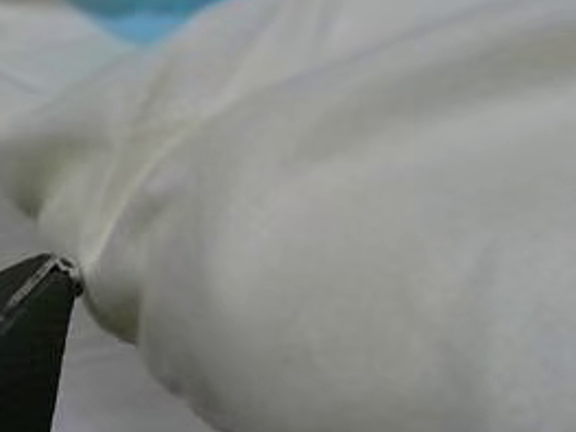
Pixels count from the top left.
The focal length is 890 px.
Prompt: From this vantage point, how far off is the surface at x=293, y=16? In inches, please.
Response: Roughly 3.9in.

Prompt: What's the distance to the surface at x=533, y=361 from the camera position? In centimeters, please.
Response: Roughly 6.5cm.

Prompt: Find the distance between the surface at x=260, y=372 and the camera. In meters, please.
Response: Roughly 0.081m.

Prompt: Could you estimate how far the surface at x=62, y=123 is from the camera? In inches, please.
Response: Roughly 4.6in.

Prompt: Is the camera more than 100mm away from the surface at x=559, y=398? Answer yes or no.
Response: No.

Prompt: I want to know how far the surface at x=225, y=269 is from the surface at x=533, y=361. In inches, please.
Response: Roughly 1.2in.

